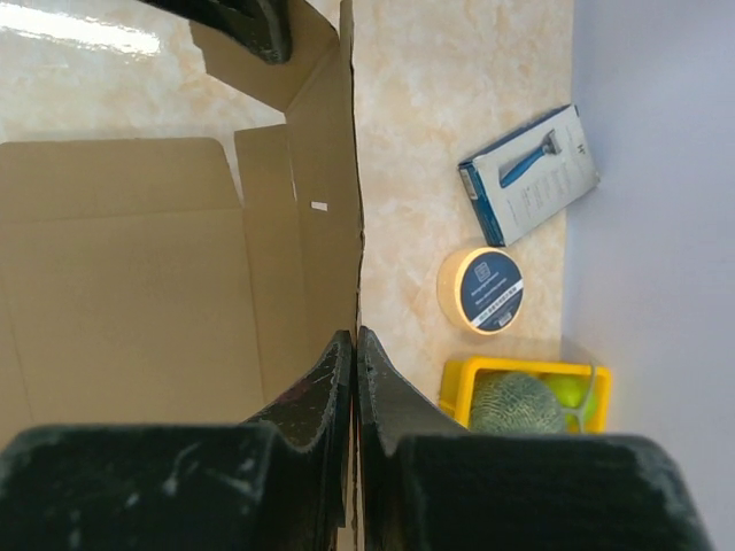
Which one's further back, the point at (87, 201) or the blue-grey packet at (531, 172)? The blue-grey packet at (531, 172)
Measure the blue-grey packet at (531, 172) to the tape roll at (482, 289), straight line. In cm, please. 16.2 cm
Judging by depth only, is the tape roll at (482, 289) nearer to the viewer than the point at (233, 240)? No
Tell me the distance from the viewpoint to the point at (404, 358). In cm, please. 52.9 cm
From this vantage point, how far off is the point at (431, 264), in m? 0.537 m
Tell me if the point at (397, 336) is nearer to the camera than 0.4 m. No
